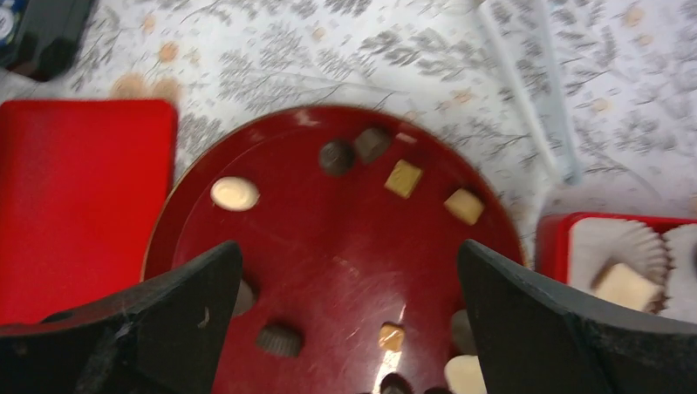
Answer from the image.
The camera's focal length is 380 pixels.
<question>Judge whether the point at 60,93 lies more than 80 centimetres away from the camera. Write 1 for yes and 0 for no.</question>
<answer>0</answer>
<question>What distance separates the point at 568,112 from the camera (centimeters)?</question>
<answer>27.4</answer>
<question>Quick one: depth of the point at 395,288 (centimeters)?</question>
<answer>28.7</answer>
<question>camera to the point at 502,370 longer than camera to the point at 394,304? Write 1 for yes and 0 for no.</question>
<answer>0</answer>
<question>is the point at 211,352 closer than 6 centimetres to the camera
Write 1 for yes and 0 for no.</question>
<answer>0</answer>
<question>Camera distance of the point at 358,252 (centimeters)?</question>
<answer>29.6</answer>
